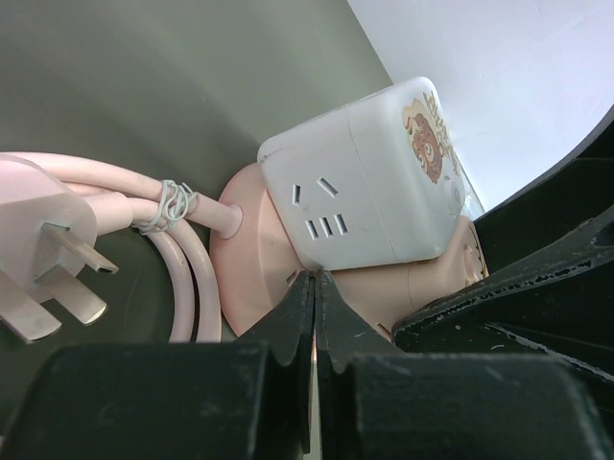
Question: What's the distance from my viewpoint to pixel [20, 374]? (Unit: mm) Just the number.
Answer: 98

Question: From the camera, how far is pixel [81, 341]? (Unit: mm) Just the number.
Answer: 111

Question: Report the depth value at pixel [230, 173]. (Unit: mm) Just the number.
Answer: 171

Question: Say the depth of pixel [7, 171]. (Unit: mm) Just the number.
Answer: 81

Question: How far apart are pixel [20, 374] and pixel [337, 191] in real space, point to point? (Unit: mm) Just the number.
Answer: 103

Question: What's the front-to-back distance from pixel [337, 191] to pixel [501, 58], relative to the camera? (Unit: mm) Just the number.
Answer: 264

